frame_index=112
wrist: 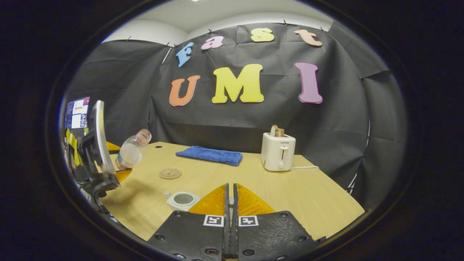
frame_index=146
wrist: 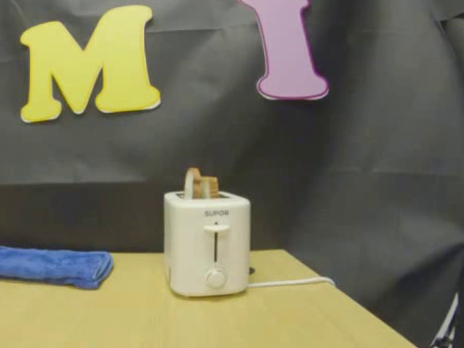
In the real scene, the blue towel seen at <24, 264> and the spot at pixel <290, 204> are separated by 54.9 centimetres, point to point.
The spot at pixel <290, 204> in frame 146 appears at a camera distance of 70.0 centimetres.
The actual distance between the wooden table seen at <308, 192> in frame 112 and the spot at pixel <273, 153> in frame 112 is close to 22.5 centimetres.
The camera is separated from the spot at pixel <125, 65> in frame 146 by 67.9 centimetres.
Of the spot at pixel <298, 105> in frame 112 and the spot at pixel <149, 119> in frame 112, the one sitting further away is the spot at pixel <149, 119> in frame 112.
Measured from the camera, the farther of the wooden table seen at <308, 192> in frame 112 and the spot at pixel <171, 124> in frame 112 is the spot at pixel <171, 124> in frame 112.
